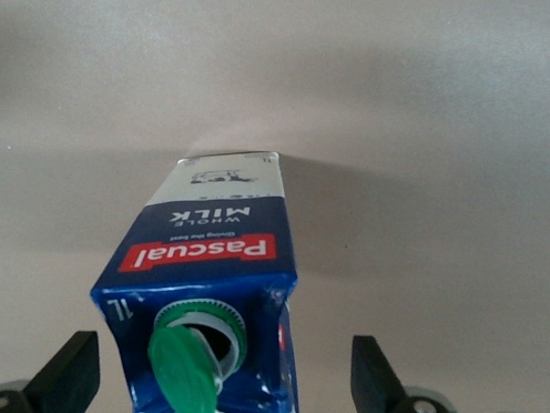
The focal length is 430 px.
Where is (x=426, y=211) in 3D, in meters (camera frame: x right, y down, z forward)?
(0.115, 0.004, 0.332)

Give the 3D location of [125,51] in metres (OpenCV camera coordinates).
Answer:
(-0.102, -0.105, 0.284)

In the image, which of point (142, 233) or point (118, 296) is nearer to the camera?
point (118, 296)

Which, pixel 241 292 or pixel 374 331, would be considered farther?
pixel 374 331

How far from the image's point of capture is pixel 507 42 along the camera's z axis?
0.295 metres

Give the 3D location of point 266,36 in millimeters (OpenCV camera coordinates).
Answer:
(-6, -114, 286)

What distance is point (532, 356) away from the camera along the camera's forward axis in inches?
14.99

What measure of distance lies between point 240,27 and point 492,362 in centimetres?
34.4

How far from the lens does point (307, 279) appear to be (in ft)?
1.139

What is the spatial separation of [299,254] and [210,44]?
0.169 m

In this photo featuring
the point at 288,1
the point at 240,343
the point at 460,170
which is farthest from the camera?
the point at 460,170

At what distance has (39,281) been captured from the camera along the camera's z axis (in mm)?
338

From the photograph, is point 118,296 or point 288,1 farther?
point 288,1

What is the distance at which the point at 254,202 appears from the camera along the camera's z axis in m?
0.201

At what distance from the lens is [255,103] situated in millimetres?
300

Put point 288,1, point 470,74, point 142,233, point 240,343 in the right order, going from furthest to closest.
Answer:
point 470,74 > point 288,1 > point 142,233 > point 240,343

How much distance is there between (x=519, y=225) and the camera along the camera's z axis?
34.0 centimetres

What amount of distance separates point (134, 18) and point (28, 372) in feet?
1.021

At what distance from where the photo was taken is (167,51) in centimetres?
28.6

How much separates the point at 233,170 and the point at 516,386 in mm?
325

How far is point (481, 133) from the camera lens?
0.314m

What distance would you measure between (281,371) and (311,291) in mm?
214

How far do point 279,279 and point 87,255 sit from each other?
24.9 centimetres
